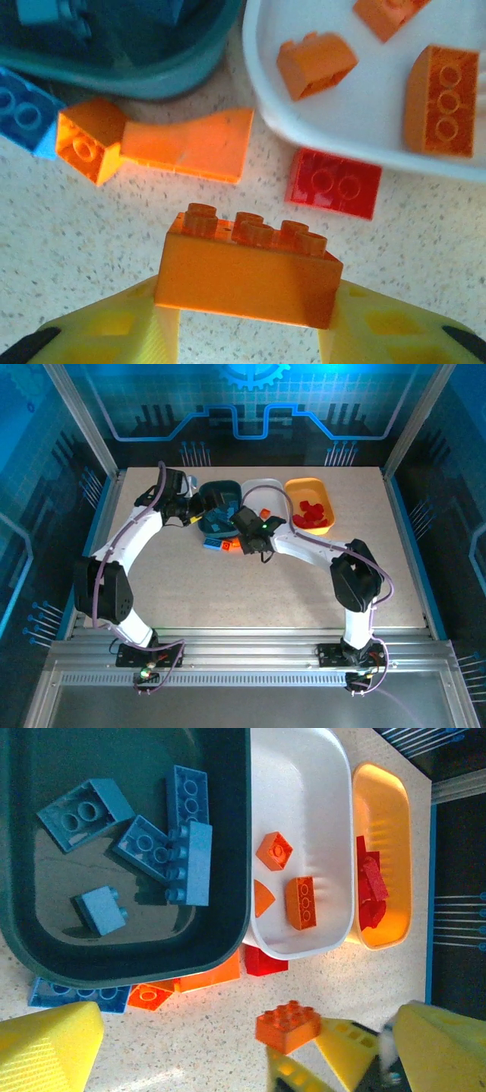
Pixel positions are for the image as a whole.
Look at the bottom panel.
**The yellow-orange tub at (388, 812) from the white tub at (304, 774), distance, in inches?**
7 in

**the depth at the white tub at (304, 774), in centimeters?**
37 cm

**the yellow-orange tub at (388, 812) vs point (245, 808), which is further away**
the yellow-orange tub at (388, 812)

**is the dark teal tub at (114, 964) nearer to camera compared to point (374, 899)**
yes

